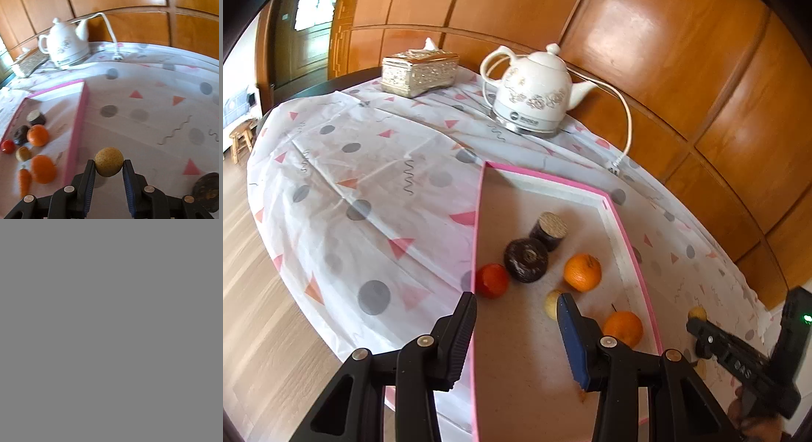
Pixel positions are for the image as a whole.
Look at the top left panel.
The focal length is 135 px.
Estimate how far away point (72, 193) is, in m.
0.071
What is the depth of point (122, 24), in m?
0.350
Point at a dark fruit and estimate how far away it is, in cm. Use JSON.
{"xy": [209, 191], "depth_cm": 10.6}
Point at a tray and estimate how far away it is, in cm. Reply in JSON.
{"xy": [76, 128], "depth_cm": 20.3}
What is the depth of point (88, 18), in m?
0.385
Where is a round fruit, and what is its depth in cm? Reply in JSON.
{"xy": [109, 162], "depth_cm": 10.9}
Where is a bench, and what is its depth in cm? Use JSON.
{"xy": [177, 117], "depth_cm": 20.5}
